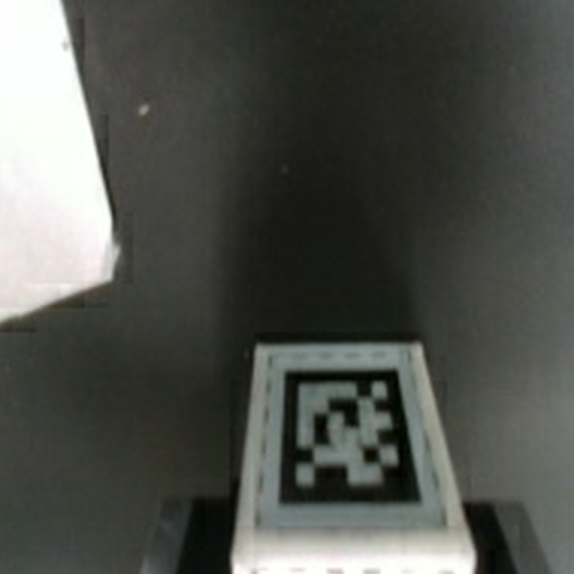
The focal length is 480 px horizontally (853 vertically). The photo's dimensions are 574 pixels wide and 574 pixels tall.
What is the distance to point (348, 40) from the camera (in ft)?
0.241

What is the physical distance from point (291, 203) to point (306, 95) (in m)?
0.011

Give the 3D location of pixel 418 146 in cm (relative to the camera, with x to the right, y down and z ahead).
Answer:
(2.1, -1.3, 7.7)

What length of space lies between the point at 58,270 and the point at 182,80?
0.030 meters

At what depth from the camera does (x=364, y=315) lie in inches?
3.34

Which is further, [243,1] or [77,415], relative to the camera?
[77,415]

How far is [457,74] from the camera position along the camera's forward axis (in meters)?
0.074

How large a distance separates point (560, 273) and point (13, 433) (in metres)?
0.102

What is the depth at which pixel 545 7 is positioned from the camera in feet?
0.233

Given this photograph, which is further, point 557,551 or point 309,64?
point 557,551

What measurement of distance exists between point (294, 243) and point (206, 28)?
2.4cm

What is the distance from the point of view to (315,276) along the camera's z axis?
8.3cm

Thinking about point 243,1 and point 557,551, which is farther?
point 557,551

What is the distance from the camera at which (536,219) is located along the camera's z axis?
3.10 inches

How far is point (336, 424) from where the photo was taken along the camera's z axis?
69mm

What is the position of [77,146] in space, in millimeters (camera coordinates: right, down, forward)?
(-34, -13, 79)

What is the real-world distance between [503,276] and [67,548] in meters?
0.090

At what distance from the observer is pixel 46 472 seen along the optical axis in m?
0.097

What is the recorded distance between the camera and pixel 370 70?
0.244 ft

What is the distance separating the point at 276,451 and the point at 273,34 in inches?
1.40

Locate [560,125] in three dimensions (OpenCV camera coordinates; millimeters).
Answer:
(44, -15, 75)
